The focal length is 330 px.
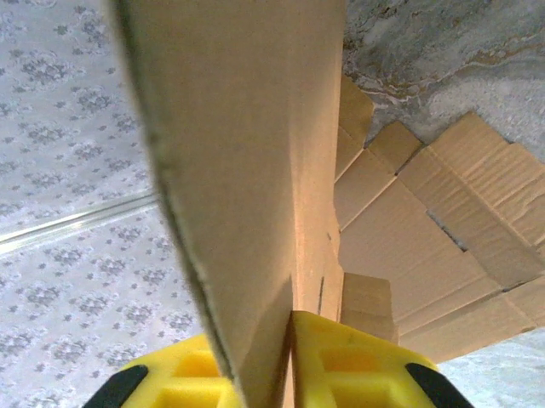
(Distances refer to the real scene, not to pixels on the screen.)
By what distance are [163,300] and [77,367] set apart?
0.19 m

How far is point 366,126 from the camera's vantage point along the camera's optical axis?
0.39 meters

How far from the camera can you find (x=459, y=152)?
0.33 metres

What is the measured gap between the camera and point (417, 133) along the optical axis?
0.35 metres

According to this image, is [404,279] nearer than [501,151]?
No

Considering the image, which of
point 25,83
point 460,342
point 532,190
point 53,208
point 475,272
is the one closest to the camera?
point 532,190

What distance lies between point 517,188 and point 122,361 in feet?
2.20

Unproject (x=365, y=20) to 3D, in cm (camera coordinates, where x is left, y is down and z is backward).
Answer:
(-9.8, -19.7, -35.2)

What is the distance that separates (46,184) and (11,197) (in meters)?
0.06

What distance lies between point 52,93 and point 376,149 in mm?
432

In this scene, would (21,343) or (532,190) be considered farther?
(21,343)

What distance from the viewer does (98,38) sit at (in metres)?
0.42

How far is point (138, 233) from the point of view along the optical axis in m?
0.77

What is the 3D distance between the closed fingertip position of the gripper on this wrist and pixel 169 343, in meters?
0.67

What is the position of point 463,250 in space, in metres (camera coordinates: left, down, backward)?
(-0.204, 0.049, -0.355)

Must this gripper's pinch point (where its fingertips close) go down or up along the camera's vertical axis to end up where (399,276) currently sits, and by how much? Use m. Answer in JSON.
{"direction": "down", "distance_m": 0.056}

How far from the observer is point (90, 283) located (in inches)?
26.16

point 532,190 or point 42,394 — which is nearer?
point 532,190

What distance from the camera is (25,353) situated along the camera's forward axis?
55.8cm

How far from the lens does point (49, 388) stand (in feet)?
1.79

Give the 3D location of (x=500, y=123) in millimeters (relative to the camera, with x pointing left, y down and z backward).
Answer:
(-207, -74, -300)

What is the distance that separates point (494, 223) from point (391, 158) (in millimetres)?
122

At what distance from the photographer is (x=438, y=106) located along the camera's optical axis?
0.33 meters

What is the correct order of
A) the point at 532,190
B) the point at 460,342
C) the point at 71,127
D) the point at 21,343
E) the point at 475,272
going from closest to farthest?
the point at 532,190
the point at 475,272
the point at 460,342
the point at 71,127
the point at 21,343

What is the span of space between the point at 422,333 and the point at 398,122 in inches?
10.41

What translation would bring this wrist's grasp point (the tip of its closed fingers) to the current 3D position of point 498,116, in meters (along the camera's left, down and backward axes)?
(-0.203, -0.115, -0.206)

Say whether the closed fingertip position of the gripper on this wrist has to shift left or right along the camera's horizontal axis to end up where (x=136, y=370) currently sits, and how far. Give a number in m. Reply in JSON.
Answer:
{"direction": "left", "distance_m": 0.027}
